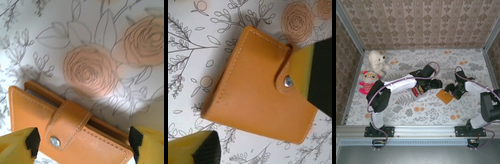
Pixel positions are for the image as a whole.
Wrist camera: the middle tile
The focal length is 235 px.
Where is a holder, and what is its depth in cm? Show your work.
Pixel: (256, 94)
Endpoints: (249, 131), (292, 49)
Span in pixels = sqrt((292 - 249)^2 + (131 - 49)^2) = 93 px
Actual span ≈ 7.5 cm
Depth = focal length * actual span / span in pixels = 235 * 7.5 / 93 = 19.0 cm
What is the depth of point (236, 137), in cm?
19.4
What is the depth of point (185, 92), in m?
0.164
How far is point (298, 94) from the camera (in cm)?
20.7
